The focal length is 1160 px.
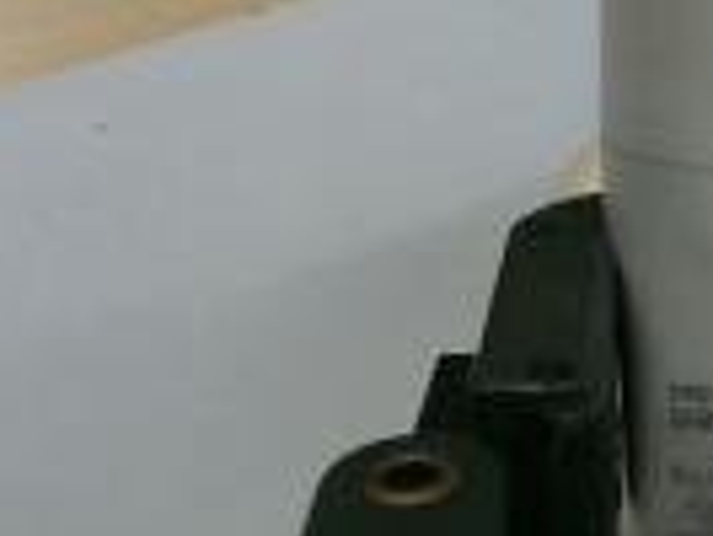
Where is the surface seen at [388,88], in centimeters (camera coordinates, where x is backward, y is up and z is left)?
(-34.5, 5.3, -1.0)

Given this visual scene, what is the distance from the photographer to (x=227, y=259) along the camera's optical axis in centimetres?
30.6

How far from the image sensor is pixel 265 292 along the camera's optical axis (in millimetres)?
300

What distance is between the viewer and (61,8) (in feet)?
1.31

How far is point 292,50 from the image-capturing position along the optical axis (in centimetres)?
35.7

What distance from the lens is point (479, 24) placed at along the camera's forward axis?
14.35 inches

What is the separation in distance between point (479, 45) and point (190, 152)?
0.09 meters

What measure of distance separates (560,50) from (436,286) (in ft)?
0.34

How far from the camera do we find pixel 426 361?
0.934 ft

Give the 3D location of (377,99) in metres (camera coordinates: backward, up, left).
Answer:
(-0.343, 0.049, -0.007)

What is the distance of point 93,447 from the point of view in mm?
273

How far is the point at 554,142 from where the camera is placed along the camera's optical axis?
1.085 feet

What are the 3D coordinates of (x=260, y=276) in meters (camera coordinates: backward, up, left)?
(-0.303, -0.002, 0.022)

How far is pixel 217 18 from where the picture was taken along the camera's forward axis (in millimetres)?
399

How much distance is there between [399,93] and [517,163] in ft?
0.14

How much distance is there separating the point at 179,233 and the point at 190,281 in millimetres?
16
